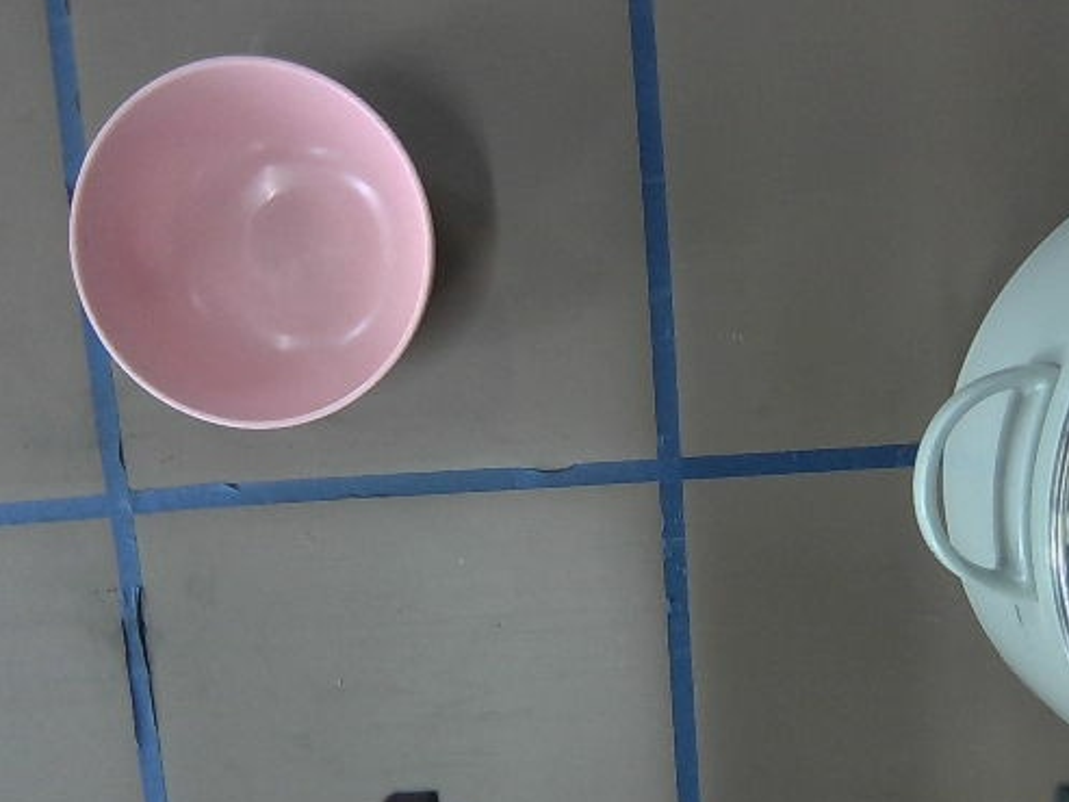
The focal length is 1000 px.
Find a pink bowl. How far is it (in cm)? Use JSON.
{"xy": [254, 243], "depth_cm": 41.5}
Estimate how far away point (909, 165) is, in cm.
41.2
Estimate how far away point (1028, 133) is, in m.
0.410
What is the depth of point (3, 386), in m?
0.431
